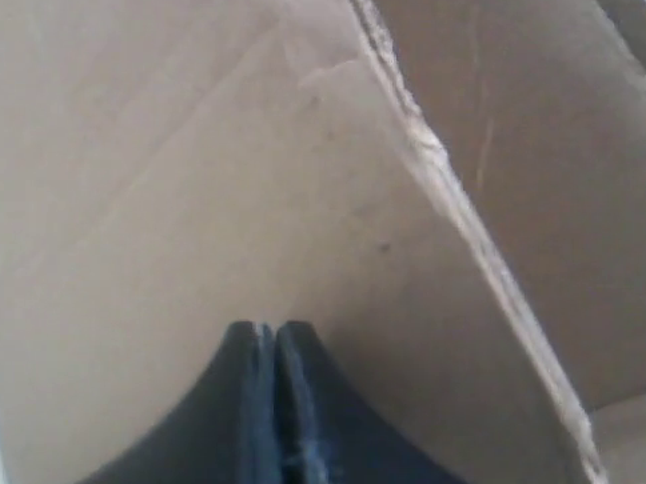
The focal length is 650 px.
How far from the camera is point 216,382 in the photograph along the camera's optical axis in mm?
91

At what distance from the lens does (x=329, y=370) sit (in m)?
0.10

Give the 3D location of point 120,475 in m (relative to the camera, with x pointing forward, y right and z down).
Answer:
(0.065, -0.020, 0.023)

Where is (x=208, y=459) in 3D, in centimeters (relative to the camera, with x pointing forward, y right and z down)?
(7.0, -1.2, 2.3)

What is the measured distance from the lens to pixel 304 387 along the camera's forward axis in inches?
3.61

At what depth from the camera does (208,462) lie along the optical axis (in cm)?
7.0

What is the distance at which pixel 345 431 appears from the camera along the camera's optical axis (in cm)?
8.1

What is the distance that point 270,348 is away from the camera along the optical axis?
0.11 metres

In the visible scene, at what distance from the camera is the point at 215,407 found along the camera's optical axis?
0.08 meters

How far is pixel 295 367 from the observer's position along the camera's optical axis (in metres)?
0.10

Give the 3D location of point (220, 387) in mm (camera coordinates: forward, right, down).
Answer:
(89, -14, 20)

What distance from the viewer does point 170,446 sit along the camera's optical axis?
0.07 meters

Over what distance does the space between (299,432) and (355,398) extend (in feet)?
0.04
